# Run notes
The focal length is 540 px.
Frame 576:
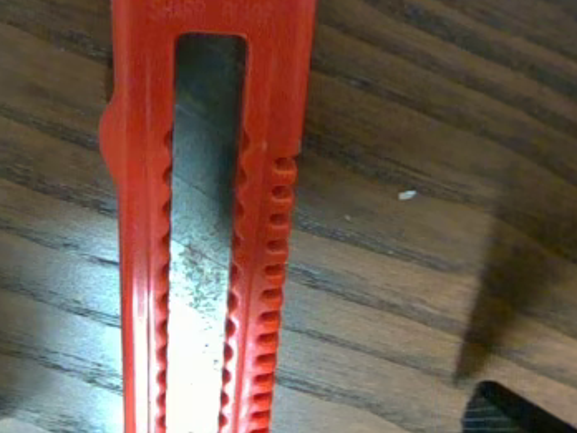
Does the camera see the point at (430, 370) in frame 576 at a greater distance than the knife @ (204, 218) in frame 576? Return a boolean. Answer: true
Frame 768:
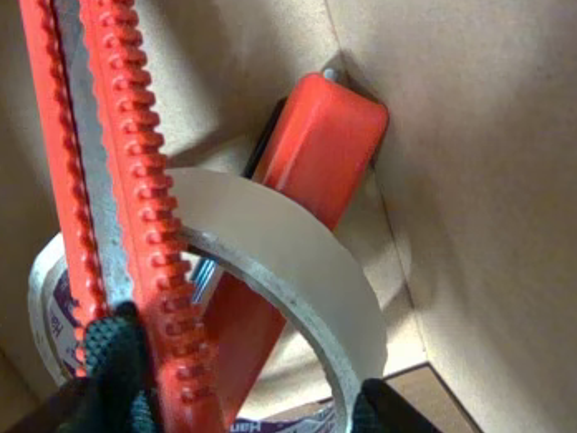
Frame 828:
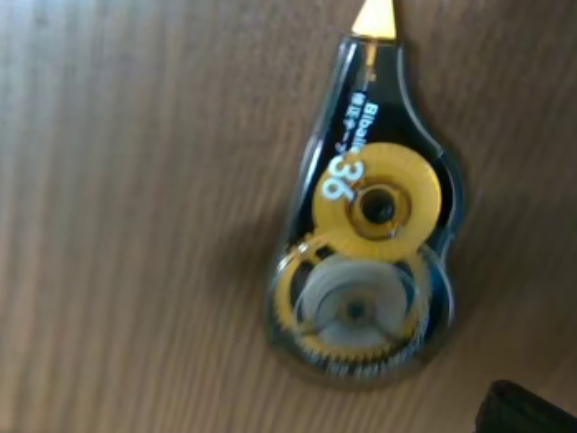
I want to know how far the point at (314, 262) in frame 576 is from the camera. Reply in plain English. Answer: The point at (314, 262) in frame 576 has a depth from the camera of 93 millimetres.
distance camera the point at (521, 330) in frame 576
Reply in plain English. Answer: The z-distance from the camera to the point at (521, 330) in frame 576 is 110 millimetres.
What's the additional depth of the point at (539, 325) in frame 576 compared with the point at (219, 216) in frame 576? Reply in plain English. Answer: The point at (539, 325) in frame 576 sits deeper in the scene than the point at (219, 216) in frame 576, by 30 millimetres.
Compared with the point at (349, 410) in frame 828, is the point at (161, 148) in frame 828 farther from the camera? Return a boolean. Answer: false
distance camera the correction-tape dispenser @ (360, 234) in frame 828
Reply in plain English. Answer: The correction-tape dispenser @ (360, 234) in frame 828 lies at roughly 136 millimetres from the camera.
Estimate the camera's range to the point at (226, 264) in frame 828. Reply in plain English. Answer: The point at (226, 264) in frame 828 lies at roughly 142 millimetres from the camera.
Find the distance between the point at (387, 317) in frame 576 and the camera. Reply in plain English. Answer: From where the picture was taken, the point at (387, 317) in frame 576 is about 102 millimetres away.
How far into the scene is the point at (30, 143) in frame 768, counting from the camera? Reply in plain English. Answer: The point at (30, 143) in frame 768 has a depth from the camera of 140 millimetres.
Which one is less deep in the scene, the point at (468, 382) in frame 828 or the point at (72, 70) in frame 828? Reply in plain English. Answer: Looking at the point at (468, 382) in frame 828 and the point at (72, 70) in frame 828, what sits nearer the lens is the point at (72, 70) in frame 828.
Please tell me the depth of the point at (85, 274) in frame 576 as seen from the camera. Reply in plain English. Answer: The camera is separated from the point at (85, 274) in frame 576 by 84 millimetres.
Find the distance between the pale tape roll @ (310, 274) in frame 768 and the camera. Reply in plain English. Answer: The distance between the camera and the pale tape roll @ (310, 274) in frame 768 comes out to 101 millimetres.
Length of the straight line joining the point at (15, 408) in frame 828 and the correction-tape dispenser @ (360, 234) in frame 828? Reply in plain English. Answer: The vector from the point at (15, 408) in frame 828 to the correction-tape dispenser @ (360, 234) in frame 828 has a length of 120 millimetres.
